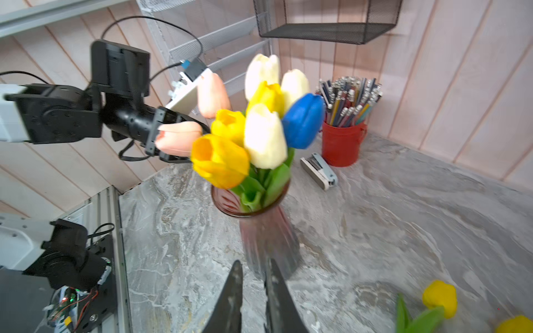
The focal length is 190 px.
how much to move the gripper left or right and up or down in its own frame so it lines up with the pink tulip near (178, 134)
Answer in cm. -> left 8.7; up 2.3
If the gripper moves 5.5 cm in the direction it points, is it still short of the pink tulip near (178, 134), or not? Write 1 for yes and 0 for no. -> 1
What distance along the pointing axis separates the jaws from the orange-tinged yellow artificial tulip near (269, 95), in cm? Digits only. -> 10.2
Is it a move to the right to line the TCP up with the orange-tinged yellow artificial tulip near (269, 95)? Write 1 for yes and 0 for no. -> 1
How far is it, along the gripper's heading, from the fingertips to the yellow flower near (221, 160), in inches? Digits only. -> 1.8
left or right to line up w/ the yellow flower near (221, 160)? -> left
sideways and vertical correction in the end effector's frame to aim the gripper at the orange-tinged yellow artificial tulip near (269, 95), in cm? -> right 1.0; up 6.6
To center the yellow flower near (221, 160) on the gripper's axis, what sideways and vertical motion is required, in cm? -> left 2.3; up 3.7
